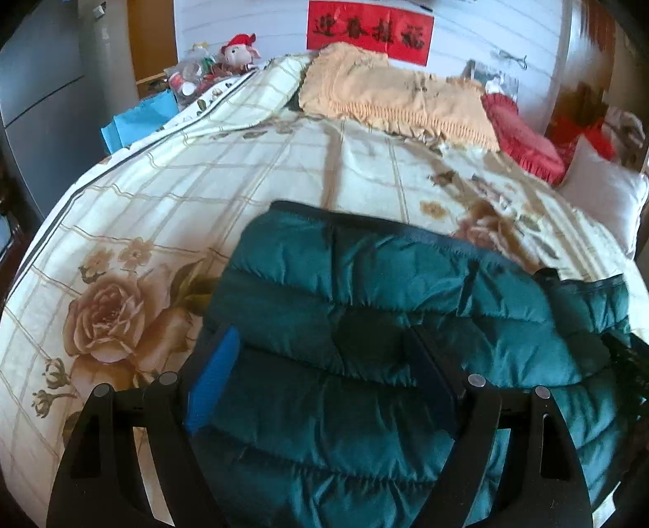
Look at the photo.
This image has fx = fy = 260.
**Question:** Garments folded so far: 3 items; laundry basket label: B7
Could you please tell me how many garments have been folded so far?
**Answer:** 3 items

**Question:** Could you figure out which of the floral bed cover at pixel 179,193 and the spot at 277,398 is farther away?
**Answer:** The floral bed cover at pixel 179,193.

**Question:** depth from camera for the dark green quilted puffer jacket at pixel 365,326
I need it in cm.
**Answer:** 11.3 cm.

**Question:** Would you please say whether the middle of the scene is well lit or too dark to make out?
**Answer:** It is well lit.

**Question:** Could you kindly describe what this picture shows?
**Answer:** Two black gripper arms reach toward a dark green quilted item lying on a bed with a floral cover, with pillows and a red banner at the far end.

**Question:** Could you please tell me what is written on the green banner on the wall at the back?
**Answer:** The banner is red, with dark characters.

